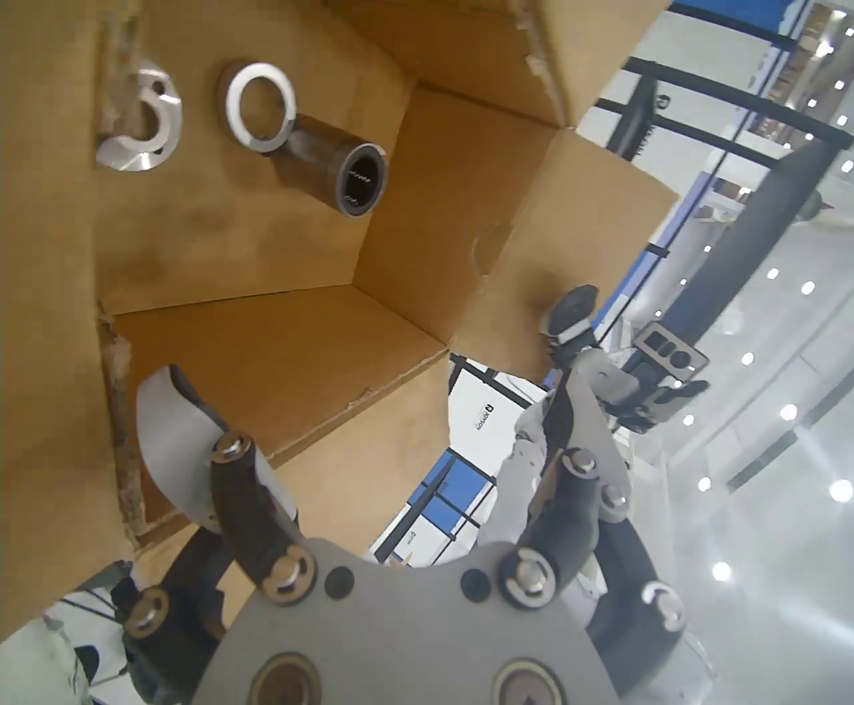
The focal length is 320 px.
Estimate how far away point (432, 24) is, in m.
0.17
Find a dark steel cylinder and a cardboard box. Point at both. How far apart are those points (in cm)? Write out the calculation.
Dark steel cylinder: at (321, 160), depth ≈ 21.2 cm
Cardboard box: at (301, 316), depth ≈ 29.2 cm
Gap across the image ≈ 10.4 cm
Depth gap = 29.2 - 21.2 = 8.0 cm
Straight-line distance = √(gap across the image² + depth gap²) = √(10.4² + 8.0²) = 13.1 cm
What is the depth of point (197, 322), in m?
0.23
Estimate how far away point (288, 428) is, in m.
0.19
